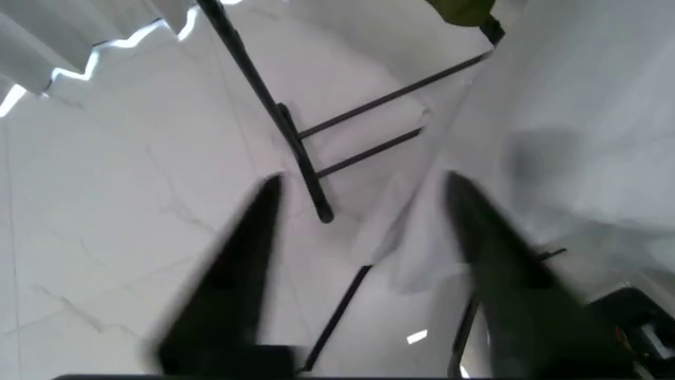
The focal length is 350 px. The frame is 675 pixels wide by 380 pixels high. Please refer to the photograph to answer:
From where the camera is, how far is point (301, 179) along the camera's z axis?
103.2 cm

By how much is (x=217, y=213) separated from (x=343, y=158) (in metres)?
0.412

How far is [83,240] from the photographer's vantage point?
1046 mm

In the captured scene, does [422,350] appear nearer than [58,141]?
Yes

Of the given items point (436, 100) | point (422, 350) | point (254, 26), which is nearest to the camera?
point (422, 350)

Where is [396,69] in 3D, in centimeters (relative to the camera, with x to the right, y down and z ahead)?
(19.3, -39.4, 110.3)

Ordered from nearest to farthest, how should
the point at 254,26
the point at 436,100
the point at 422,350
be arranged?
the point at 422,350 → the point at 436,100 → the point at 254,26

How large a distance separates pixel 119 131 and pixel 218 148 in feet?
1.232

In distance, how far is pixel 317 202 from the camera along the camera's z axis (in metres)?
0.969

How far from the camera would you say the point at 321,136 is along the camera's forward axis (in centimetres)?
106.4

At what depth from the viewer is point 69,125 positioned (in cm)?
118.9

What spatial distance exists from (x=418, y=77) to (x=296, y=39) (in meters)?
0.445

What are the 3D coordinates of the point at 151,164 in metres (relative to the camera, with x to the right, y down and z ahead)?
(-0.601, -0.088, 1.103)

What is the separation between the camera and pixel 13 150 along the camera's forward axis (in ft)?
3.872

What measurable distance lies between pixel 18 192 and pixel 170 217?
56.7 centimetres

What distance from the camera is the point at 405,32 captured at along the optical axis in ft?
3.760

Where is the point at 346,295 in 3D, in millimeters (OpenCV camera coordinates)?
(27, 276, 908)

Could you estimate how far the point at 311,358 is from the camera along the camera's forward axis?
0.861m

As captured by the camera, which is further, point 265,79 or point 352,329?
point 265,79

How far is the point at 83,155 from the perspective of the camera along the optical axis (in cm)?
114.2

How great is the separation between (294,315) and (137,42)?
1.150 m

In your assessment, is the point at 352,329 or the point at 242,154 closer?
the point at 352,329

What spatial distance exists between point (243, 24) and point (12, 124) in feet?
2.978
